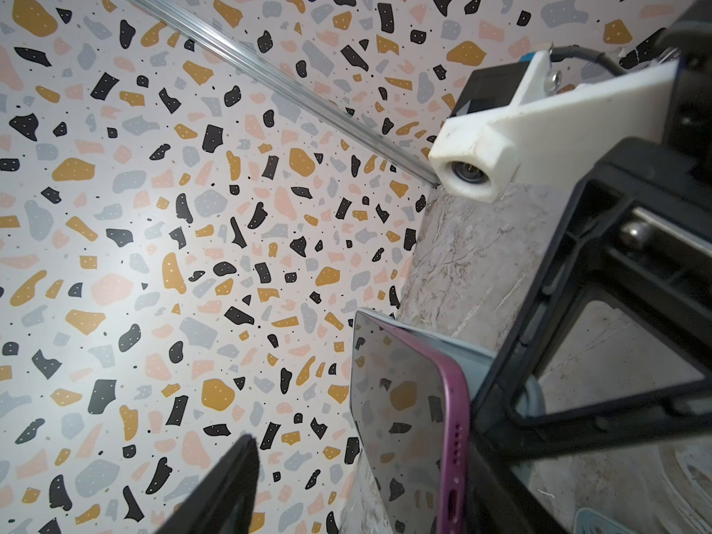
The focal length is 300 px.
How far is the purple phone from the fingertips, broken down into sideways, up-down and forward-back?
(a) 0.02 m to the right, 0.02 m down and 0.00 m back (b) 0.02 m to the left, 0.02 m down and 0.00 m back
(a) 0.02 m to the right, 0.02 m down and 0.00 m back
